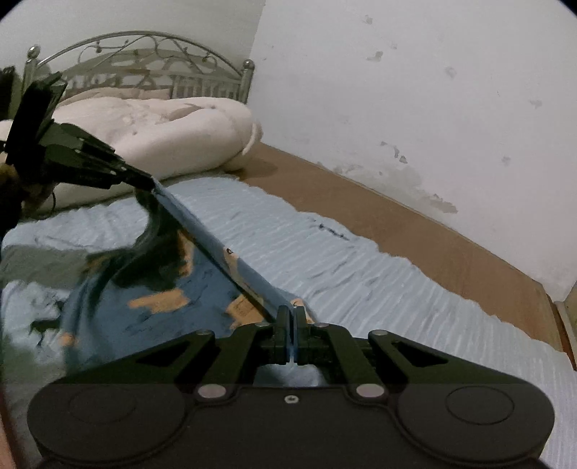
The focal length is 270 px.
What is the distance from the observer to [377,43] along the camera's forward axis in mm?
1071

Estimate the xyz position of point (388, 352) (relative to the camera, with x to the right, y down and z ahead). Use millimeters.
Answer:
(29, 32, 74)

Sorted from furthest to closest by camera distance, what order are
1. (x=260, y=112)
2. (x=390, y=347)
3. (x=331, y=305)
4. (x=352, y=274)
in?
(x=260, y=112), (x=352, y=274), (x=331, y=305), (x=390, y=347)

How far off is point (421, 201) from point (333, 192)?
472mm

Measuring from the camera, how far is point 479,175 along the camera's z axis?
38.67 inches

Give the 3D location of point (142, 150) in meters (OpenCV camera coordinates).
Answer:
(-0.363, -0.238, 0.554)

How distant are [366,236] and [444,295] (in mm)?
372

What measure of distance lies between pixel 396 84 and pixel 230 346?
143.5 cm

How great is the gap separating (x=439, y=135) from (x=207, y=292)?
1227 mm

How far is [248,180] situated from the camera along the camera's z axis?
100.8 cm

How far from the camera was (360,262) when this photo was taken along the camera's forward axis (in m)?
0.52

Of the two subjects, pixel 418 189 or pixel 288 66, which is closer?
pixel 418 189

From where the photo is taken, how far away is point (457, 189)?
1075 millimetres

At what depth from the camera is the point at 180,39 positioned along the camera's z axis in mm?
1152

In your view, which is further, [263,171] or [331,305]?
[263,171]

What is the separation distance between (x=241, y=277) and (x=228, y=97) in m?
1.87

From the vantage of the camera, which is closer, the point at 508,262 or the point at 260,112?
the point at 508,262

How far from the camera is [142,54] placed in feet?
3.44

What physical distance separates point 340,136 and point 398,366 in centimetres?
149.7

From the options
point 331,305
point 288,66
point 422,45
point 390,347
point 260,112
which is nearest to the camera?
point 390,347

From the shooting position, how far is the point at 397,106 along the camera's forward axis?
1.14 meters

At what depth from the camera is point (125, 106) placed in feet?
2.70

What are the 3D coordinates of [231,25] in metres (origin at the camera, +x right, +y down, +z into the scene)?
(-0.405, -1.502, 1.322)
